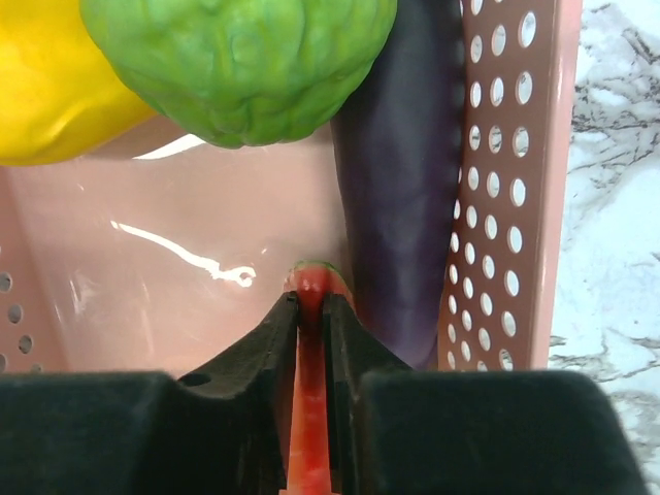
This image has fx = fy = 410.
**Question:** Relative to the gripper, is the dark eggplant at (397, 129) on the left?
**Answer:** no

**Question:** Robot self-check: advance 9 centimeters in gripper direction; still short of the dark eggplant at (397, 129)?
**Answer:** no

